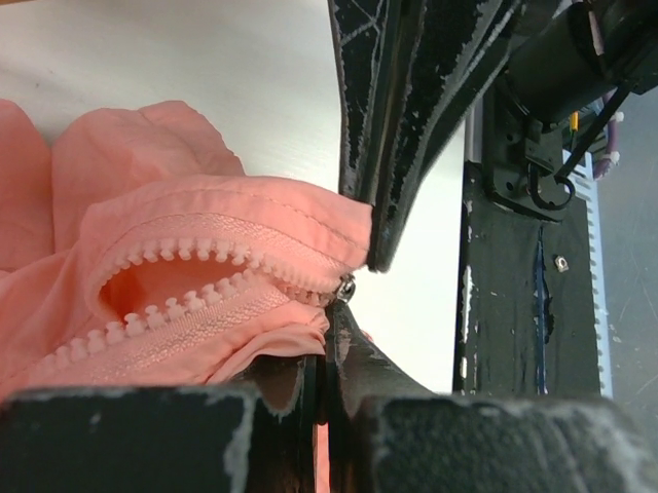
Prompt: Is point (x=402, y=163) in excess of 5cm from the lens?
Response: Yep

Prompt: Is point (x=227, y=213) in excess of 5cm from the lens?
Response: Yep

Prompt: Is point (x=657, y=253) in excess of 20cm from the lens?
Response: Yep

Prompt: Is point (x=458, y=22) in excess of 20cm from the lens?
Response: Nope

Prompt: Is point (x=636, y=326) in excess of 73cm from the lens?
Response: Nope

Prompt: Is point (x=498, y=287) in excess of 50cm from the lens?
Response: Nope

